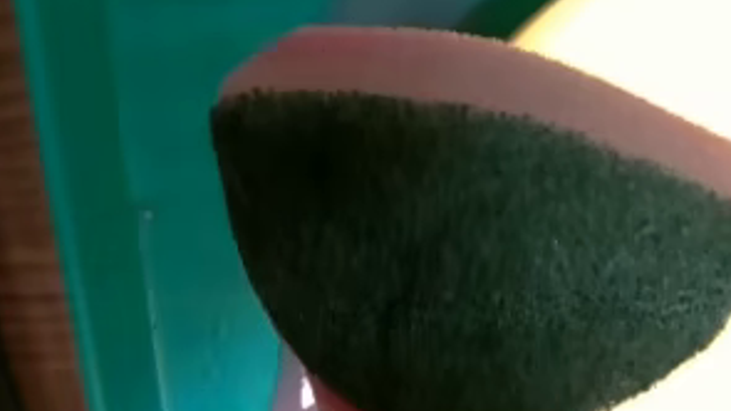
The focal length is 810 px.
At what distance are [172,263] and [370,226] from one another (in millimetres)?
142

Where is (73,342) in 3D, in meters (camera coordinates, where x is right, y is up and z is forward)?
(-0.076, -0.036, 0.218)

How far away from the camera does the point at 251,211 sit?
7.9 cm

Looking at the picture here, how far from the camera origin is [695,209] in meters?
0.072

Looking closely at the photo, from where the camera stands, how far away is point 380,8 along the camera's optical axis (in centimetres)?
18.1

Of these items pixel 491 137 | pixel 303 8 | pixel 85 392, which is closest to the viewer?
pixel 491 137

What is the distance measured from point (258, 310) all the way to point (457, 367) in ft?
0.468

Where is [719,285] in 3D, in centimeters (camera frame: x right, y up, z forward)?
(3.4, -0.8, 7.4)

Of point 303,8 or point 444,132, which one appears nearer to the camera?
point 444,132

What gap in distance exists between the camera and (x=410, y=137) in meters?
0.072

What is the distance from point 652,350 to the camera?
75 mm

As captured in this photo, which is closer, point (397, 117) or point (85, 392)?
point (397, 117)

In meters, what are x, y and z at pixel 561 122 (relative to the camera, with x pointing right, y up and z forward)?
(0.018, 0.008, 0.073)

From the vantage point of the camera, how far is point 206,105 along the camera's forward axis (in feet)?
0.623

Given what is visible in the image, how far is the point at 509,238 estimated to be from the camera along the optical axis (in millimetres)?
73

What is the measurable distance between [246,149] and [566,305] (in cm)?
3.4

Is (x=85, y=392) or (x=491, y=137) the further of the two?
(x=85, y=392)

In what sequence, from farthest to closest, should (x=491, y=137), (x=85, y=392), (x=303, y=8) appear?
1. (x=85, y=392)
2. (x=303, y=8)
3. (x=491, y=137)

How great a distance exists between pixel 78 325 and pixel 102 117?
0.168 feet

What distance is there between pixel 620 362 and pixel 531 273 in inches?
0.50

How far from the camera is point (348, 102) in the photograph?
0.074 metres

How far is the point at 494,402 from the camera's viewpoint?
7.7 centimetres

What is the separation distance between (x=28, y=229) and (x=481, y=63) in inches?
6.20
